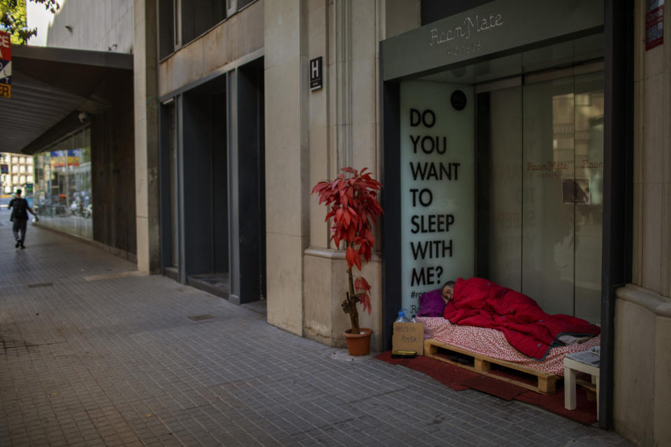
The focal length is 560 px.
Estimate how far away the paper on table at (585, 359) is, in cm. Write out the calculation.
Endpoints: (566, 355), (599, 363)
True size ≈ 29.4 cm
Size in pixels = √((599 - 566)² + (363 - 355)²) = 34 px
Distance from the camera = focal length × true size / size in pixels = 560 × 29.4 / 34 = 484.2 cm
